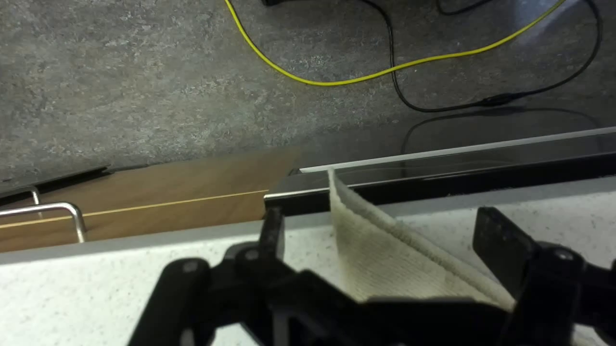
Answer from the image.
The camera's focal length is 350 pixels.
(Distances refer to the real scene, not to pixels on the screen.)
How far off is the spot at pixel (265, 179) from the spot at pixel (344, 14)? It comes to 72.2cm.
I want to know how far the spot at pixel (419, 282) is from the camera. Depth: 18.8cm.
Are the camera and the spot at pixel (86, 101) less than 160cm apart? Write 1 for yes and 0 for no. 1
